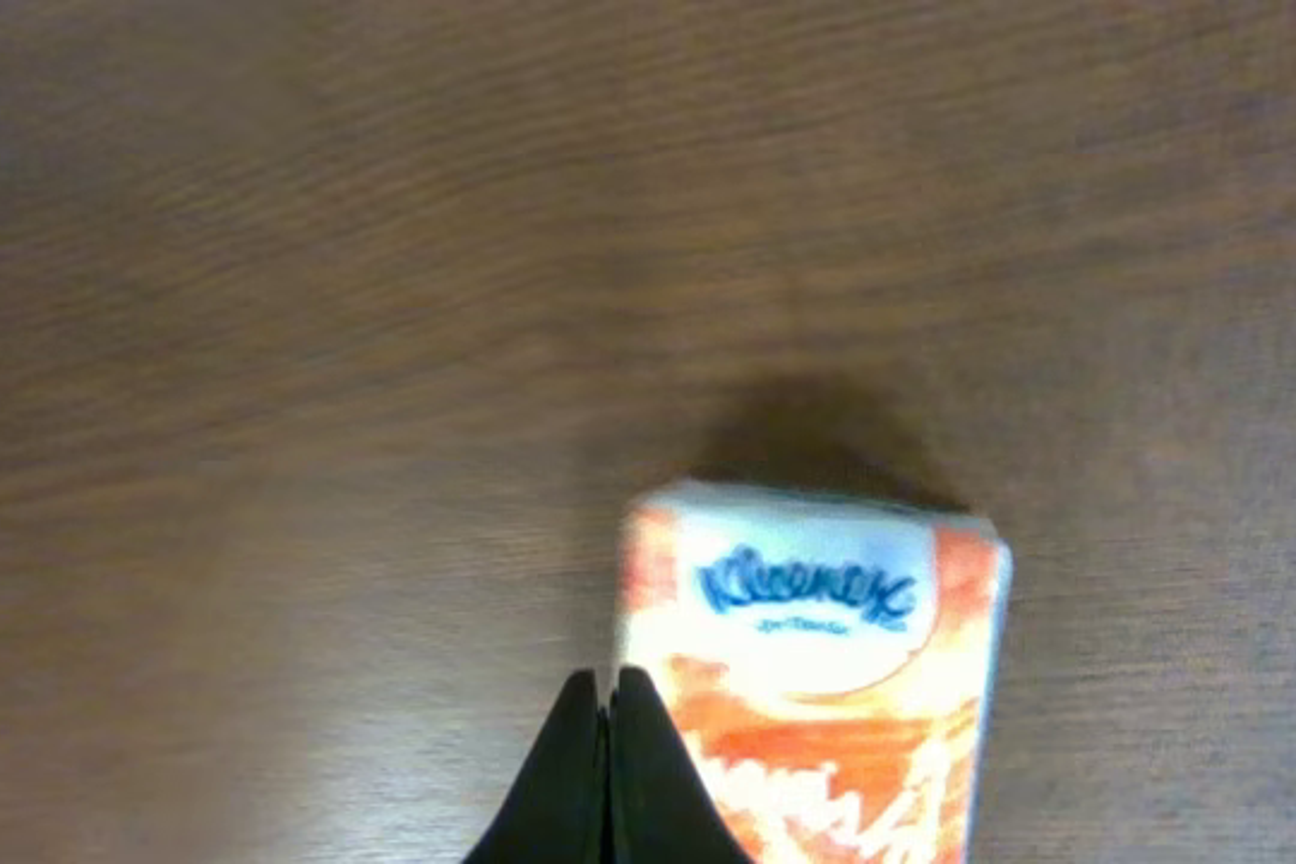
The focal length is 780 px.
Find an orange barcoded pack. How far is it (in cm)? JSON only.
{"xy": [814, 601], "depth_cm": 11.0}
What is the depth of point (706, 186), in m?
0.14
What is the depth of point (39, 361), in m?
0.18
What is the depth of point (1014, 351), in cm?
12.6
